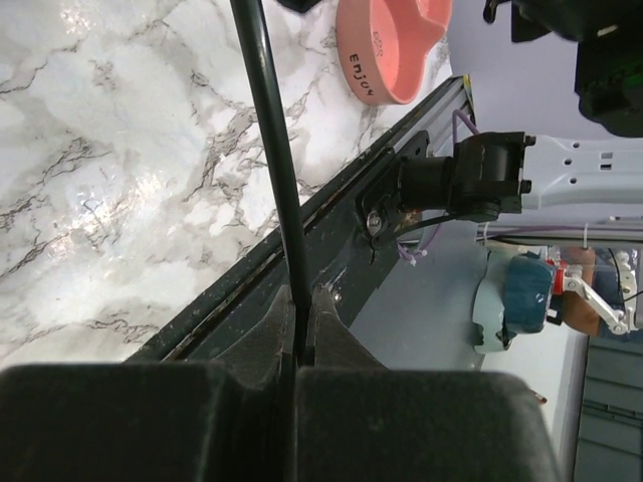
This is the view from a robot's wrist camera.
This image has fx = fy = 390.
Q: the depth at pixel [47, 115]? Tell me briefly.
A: About 189 millimeters from the camera.
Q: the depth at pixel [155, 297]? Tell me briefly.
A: About 241 millimeters from the camera.
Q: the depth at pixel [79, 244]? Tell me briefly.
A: About 205 millimeters from the camera.
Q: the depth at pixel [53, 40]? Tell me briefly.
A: About 190 millimeters from the camera.
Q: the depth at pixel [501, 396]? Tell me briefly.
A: About 33 millimeters from the camera.
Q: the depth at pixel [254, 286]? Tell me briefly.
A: About 311 millimeters from the camera.
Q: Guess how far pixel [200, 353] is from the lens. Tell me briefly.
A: The depth is 273 millimeters.
